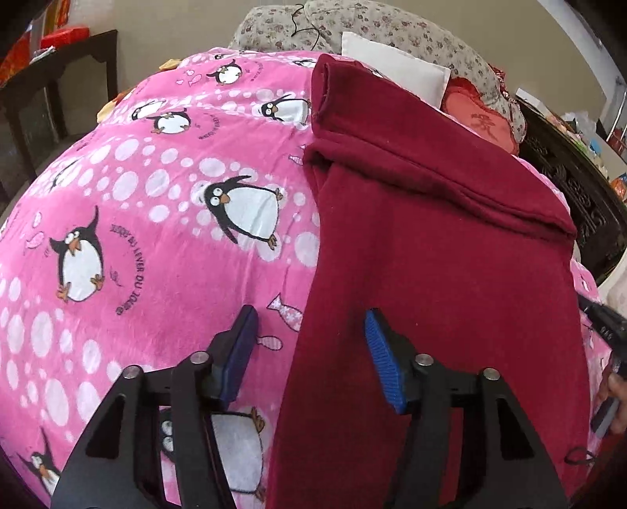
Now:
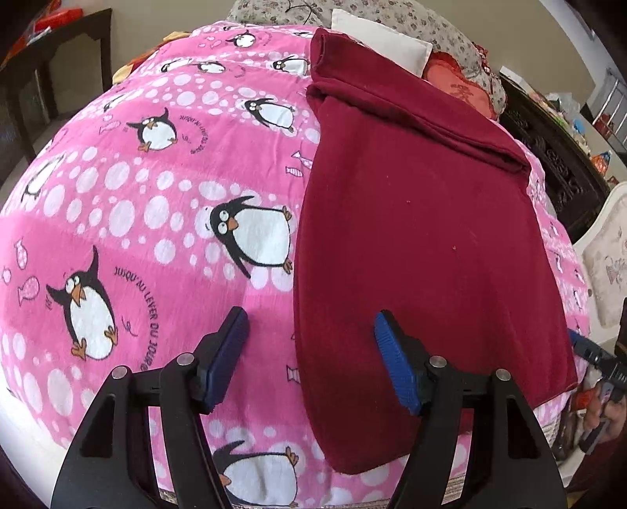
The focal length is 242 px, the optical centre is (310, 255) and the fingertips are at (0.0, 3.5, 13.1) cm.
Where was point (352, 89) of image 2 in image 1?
[366, 150]
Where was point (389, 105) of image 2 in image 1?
[420, 172]
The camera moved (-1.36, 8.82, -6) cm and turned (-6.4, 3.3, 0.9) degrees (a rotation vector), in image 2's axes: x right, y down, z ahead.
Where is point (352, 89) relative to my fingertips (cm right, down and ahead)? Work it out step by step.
Same point in image 1: (366, 150)
Lens distortion: too large to triangulate
Depth by eye ≈ 22.7 cm
Right of the camera ≈ 4.8 cm
Down from the camera ≈ -19.2 cm
Offset = (right, down, depth) - fingertips = (4.8, -19.2, 22.7) - (0.0, 3.5, 13.1) = (4.8, -22.7, 9.6) cm
Is that point where the fingertips would close? no
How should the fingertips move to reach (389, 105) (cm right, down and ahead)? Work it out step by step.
Same point in image 1: (420, 172)
Lens distortion: too large to triangulate
Depth by eye ≈ 23.4 cm
Right of the camera ≈ 9.3 cm
Down from the camera ≈ -17.8 cm
Offset = (right, down, depth) - fingertips = (9.3, -17.8, 23.4) - (0.0, 3.5, 13.1) = (9.3, -21.3, 10.3) cm
Is that point where the fingertips would close? no
